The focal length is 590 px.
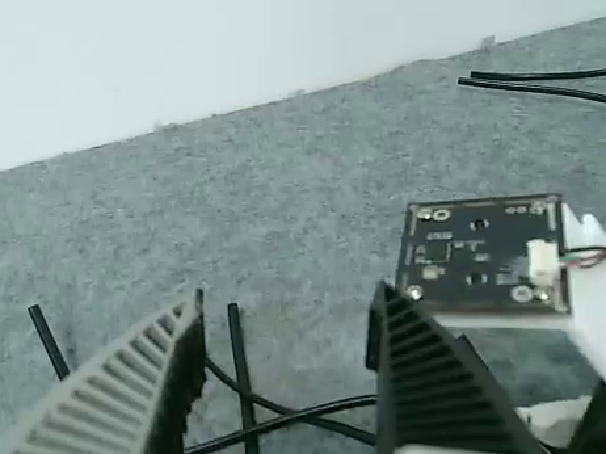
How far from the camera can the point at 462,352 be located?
10.6 cm

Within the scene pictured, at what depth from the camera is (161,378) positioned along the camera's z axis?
0.315 ft

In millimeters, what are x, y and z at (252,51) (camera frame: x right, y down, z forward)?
(-41, -143, 477)

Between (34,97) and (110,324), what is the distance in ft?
0.694

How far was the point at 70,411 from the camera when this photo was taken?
0.088m

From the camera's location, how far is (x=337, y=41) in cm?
50.5

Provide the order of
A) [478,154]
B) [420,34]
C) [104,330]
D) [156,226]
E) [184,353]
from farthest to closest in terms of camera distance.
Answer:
[420,34] → [478,154] → [156,226] → [104,330] → [184,353]

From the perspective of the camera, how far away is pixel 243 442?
0.255 meters

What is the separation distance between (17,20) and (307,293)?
276mm

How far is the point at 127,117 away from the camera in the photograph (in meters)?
0.465

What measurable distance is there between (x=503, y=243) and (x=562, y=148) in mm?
297

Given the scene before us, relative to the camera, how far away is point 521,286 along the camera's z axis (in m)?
0.147

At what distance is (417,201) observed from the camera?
384 mm

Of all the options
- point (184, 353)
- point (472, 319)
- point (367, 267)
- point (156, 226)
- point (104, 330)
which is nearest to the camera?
point (184, 353)

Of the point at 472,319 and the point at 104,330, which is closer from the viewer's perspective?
the point at 472,319

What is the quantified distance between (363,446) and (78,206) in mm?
257

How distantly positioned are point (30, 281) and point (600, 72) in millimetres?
464

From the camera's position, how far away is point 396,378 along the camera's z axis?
0.102 metres

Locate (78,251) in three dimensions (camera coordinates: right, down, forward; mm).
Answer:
(-140, 15, 363)

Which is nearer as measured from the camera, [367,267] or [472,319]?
[472,319]

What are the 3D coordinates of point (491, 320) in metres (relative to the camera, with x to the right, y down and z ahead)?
(0.045, 0.022, 0.145)

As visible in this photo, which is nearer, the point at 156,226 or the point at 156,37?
the point at 156,226

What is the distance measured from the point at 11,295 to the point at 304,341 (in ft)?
0.571
